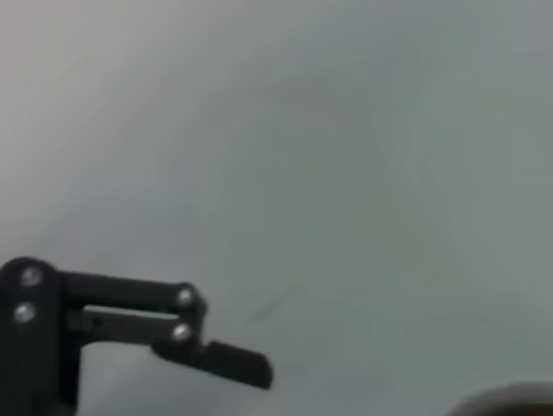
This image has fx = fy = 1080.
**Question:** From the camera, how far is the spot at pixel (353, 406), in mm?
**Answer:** The spot at pixel (353, 406) sits about 374 millimeters away.

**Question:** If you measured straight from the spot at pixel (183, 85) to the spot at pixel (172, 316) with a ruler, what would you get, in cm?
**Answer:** The distance is about 18.0 centimeters.

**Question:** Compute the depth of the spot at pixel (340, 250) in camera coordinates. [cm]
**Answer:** Depth: 40.1 centimeters.

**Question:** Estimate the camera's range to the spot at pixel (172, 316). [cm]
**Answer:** Around 29.1 centimeters.

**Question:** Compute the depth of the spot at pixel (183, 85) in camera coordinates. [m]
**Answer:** Looks like 0.452 meters.

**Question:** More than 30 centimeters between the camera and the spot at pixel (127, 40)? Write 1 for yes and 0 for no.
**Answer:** 1

